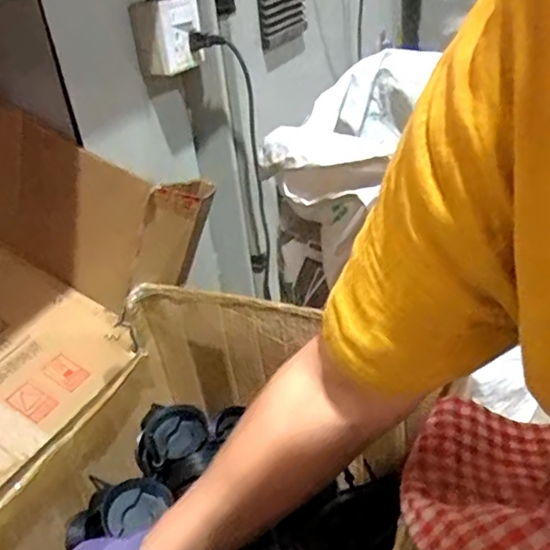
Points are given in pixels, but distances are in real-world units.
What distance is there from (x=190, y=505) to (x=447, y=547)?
17.9cm

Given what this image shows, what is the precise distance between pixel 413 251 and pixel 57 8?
52.4 centimetres

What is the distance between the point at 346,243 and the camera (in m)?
0.558

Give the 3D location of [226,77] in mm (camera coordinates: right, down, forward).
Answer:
(-68, -274, 810)

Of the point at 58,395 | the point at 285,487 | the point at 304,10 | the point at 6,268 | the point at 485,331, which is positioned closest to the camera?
the point at 485,331

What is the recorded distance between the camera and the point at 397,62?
2.265 feet

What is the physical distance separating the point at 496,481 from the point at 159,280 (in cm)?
45.7

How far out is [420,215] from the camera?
0.265 meters

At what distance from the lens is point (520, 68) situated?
0.213 m

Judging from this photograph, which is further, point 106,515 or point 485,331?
point 106,515

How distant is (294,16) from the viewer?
0.911 m

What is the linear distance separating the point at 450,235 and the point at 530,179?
0.153 ft

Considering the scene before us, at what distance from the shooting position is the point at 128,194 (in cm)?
67.5

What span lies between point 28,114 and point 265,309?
36.5cm

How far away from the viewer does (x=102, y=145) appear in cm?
71.3

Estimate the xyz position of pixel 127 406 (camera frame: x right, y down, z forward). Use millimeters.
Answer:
(-189, 169, 722)

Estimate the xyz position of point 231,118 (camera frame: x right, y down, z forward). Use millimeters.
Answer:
(-64, -226, 839)

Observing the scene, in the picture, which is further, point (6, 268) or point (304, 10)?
point (304, 10)

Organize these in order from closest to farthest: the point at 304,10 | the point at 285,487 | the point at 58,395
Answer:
the point at 285,487, the point at 58,395, the point at 304,10

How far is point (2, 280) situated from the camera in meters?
0.750

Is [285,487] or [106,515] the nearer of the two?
[285,487]

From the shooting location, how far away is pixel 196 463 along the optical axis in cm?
63.4

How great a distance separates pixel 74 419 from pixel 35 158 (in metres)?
0.335
